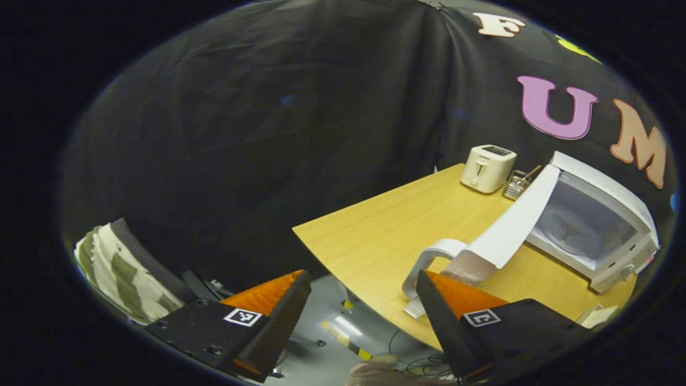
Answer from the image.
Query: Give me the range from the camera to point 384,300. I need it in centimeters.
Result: ~28.7 centimeters
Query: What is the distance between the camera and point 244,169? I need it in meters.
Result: ~0.513 meters
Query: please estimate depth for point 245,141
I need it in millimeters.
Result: ~475 millimeters
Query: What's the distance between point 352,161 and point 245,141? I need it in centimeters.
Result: ~34.5 centimeters
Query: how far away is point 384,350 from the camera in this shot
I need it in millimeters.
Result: ~754 millimeters
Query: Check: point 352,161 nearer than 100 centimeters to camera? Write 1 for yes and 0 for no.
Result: 1
